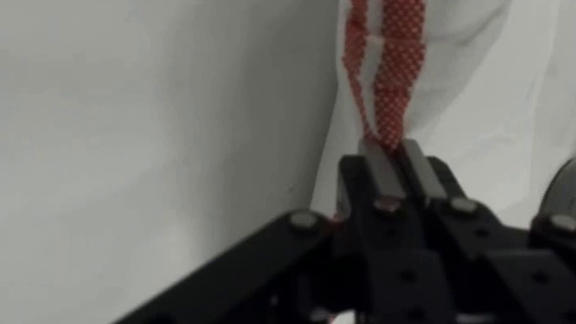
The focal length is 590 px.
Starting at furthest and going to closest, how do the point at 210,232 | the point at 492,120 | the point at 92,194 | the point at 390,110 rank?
1. the point at 492,120
2. the point at 210,232
3. the point at 92,194
4. the point at 390,110

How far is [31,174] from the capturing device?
173 millimetres

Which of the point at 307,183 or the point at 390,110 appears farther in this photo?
the point at 307,183

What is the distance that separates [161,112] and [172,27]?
0.029 m

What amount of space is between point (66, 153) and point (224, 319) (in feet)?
0.339

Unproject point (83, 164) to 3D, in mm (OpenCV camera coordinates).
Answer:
(-64, 1, 183)

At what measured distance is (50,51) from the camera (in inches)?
6.34

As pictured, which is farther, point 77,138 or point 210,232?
point 210,232

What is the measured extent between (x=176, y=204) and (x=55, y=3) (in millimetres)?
87

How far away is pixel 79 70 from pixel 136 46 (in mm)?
19

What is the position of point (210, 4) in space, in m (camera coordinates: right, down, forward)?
(-0.026, -0.052, 0.189)

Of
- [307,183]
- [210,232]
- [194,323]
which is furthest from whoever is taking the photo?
[307,183]

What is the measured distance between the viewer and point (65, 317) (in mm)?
204

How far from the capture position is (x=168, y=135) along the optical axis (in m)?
0.201

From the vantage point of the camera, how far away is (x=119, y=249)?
0.679 ft

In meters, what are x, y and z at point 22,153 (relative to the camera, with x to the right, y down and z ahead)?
(-0.076, -0.002, 0.169)

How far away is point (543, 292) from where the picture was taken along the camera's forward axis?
97 millimetres

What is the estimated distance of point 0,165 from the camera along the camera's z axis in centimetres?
16.6

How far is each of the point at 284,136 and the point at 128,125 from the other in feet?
0.238

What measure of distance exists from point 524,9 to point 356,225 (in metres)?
0.250

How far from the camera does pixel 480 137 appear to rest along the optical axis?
34.2 centimetres

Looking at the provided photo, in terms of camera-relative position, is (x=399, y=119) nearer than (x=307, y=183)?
Yes

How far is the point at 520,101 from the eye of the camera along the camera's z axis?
1.199 ft
